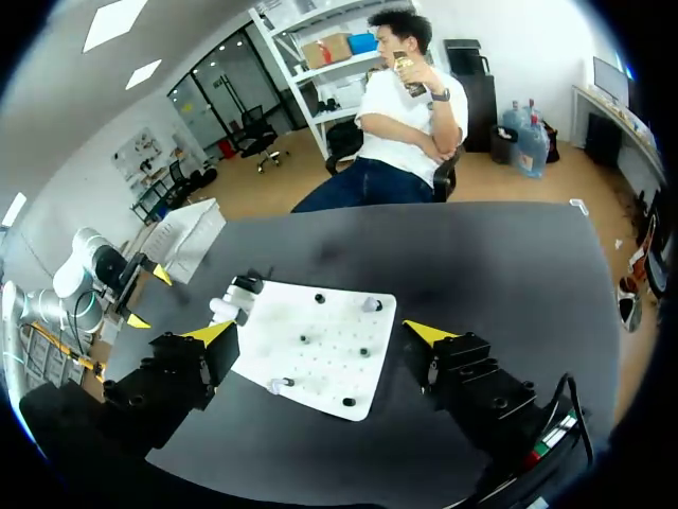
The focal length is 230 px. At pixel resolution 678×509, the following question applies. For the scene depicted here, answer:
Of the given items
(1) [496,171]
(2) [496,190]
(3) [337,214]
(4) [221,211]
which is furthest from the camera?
(4) [221,211]

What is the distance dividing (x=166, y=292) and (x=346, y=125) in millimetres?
1918

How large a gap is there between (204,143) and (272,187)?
3.320 m

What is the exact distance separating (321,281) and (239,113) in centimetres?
457.8

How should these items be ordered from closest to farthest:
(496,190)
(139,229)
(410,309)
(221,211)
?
(410,309) < (496,190) < (221,211) < (139,229)

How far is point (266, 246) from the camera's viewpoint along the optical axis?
1.468 feet

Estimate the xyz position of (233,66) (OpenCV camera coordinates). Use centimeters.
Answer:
(-168.5, -328.1, 281.0)

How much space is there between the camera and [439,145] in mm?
750

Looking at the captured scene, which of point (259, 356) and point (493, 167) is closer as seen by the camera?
point (259, 356)

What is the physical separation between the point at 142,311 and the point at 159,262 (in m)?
0.206

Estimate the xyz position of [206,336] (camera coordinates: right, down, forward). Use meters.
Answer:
(-0.050, 0.037, 0.079)

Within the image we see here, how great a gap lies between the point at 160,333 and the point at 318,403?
0.429 metres

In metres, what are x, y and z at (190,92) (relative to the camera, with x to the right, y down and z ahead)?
(-2.844, -3.222, 3.192)

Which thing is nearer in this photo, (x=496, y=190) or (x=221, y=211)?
(x=496, y=190)

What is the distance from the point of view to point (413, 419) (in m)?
0.168

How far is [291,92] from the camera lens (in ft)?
10.316

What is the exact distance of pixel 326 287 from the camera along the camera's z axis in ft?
1.070

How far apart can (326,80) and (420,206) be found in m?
1.994

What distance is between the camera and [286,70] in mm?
1365

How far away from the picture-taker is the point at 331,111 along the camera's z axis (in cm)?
164.8

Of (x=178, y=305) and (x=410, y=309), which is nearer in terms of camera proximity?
(x=410, y=309)

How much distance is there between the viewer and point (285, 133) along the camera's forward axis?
3.848 metres

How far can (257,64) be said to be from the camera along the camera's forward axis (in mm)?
2765
